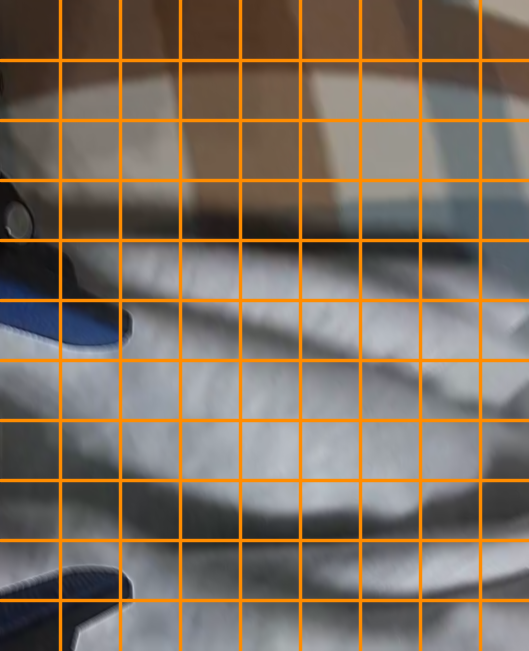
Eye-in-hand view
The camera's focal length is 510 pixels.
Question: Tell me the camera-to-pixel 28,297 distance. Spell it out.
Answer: Nine centimetres

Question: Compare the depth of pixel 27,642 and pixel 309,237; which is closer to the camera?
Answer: Pixel 27,642

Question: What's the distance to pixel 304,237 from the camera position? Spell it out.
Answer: Twenty-one centimetres

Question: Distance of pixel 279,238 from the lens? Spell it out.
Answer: Twenty-one centimetres

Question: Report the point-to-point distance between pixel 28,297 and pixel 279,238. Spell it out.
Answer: Thirteen centimetres

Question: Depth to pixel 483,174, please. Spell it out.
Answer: Twenty-five centimetres

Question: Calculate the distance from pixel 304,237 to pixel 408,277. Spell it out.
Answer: Four centimetres

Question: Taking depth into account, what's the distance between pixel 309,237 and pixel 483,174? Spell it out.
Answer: Eleven centimetres

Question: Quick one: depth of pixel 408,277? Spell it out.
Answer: Twenty centimetres

